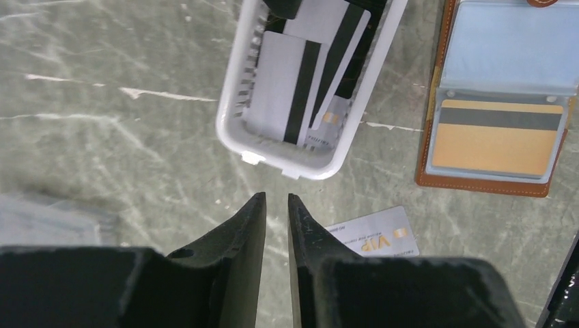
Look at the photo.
The orange-gold credit card at (x=495, y=137) to the card holder at (x=501, y=102), how far, in mm? Return JSON. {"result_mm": 26}
The white basket at (x=306, y=162) to the grey card at (x=377, y=235), how far, in mm? Return JSON. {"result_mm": 105}
how wide the orange-gold credit card at (x=495, y=137) is, in mm? Return JSON. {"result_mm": 56}
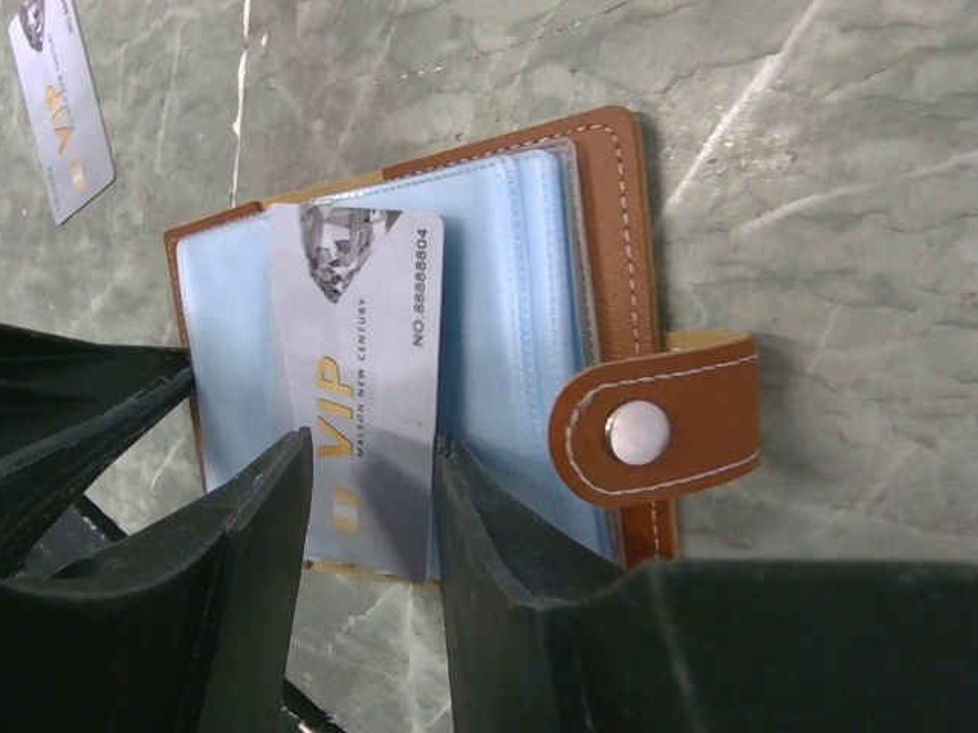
The grey VIP card at (x=355, y=263) to the grey-white VIP card at (x=45, y=37), how far, in mm? Return JSON. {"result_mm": 197}
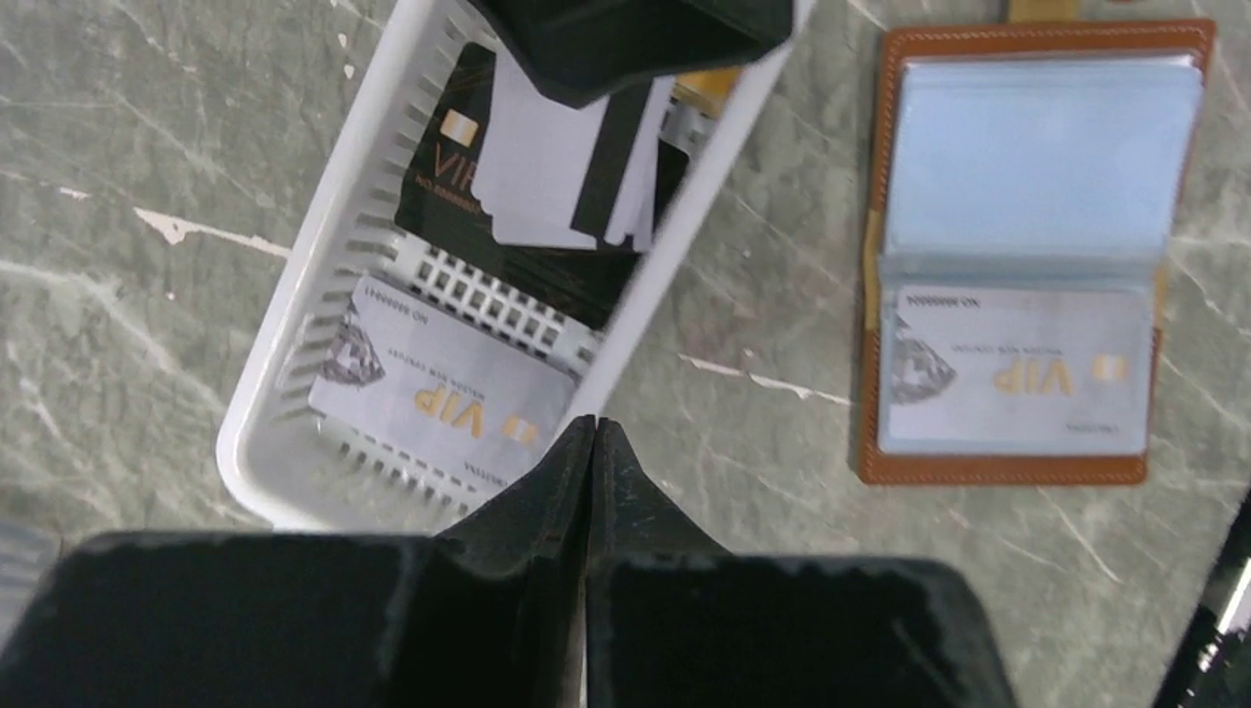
The card holder at (x=1027, y=235) to the white basket at (x=310, y=472), how far, in mm? Return JSON. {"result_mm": 270}
